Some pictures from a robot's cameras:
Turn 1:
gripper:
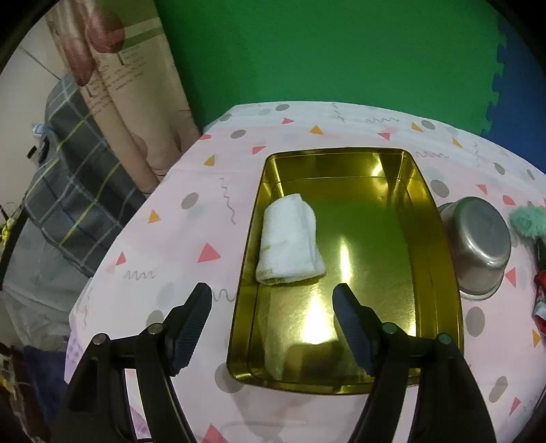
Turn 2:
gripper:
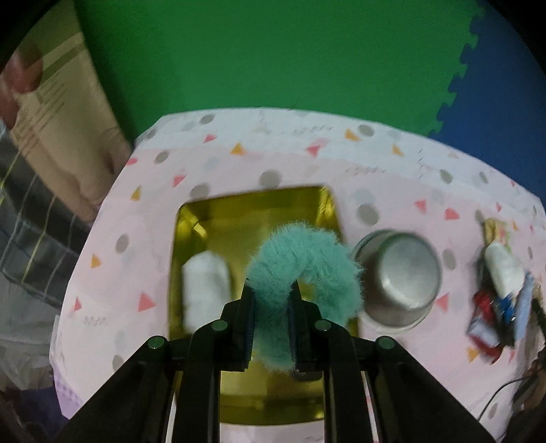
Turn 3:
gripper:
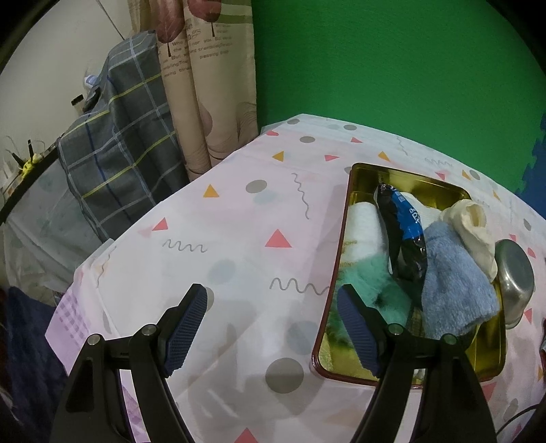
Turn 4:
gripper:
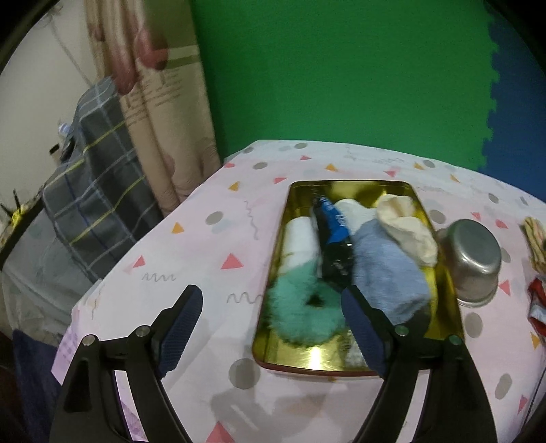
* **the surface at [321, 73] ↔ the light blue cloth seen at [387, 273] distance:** 46.5 cm
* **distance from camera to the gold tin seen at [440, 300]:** 14.7 cm
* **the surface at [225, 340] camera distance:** 19.1 cm
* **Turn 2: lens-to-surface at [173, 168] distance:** 32.3 cm
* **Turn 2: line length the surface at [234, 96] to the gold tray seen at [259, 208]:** 27.8 cm
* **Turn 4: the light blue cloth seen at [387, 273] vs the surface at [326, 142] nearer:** the light blue cloth seen at [387, 273]
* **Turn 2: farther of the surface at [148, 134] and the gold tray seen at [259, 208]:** the surface at [148, 134]
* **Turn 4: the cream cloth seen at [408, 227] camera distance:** 14.3 cm
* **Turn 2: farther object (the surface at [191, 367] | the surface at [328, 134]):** the surface at [328, 134]
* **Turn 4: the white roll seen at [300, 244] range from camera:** 22.6 cm
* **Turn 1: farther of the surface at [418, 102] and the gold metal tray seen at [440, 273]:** the surface at [418, 102]
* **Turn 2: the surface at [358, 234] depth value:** 24.6 cm
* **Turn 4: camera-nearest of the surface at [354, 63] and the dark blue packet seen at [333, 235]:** the dark blue packet seen at [333, 235]
